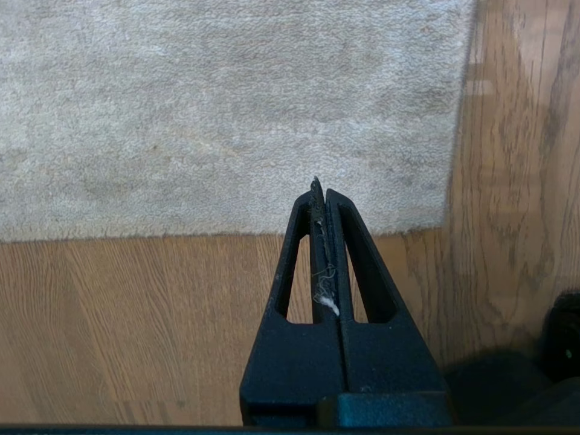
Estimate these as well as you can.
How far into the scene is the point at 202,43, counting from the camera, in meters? 0.408
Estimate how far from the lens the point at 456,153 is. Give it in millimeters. 446
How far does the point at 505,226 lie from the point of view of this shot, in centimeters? 47.5
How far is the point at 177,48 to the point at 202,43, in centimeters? 2.7
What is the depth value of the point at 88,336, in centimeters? 56.4
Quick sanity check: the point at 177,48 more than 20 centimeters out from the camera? Yes.
